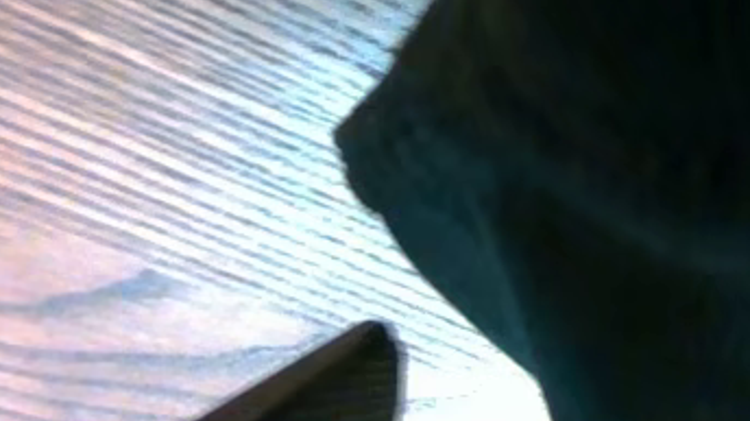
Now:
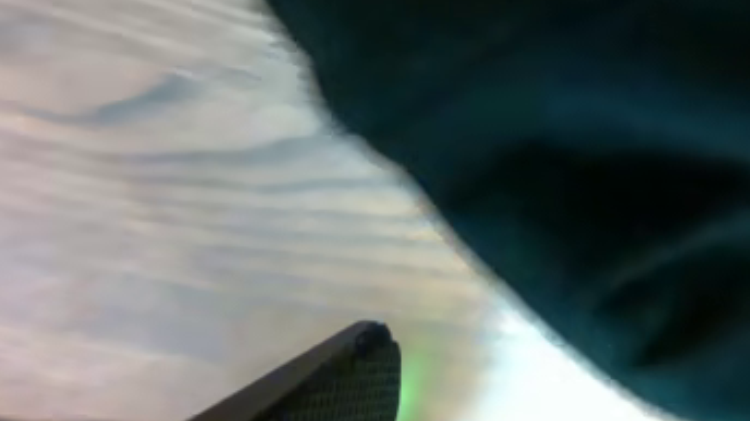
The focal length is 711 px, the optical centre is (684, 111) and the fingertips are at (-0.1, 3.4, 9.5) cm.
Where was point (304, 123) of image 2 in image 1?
[285, 332]
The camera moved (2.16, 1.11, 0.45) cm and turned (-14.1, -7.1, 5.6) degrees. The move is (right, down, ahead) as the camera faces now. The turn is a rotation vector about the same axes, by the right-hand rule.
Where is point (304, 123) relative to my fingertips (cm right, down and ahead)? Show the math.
Same point in image 1: (285, 332)
Lens distortion: small
With the camera's turn undone = (285, 332) rotated by (14.1, 7.1, -5.6) degrees = (422, 173)
Shift in x = 422 - 304 = 118 px
Pixels from centre = 422 - 684 = -262 px
Depth = (focal length * move right - pixels from centre * move ahead) / shift = (711 * 2.16 - (-262) * 0.45) / 118 = (1535.76 - (-117.9)) / 118 = 1653.66 / 118 = 14.0 cm
Right of the camera = (x - centre x) * depth / focal length = (304 - 684) * 14.0 / 711 = -7.5 cm
Down from the camera = (y - centre y) * depth / focal length = (123 - 111) * 14.0 / 711 = 0.2 cm
From the fingertips = (right, down, depth) - fingertips = (-7.5, 0.2, 14.0) - (-0.1, 3.4, 9.5) = (-7.4, -3.2, 4.5) cm
Between the fingers? no
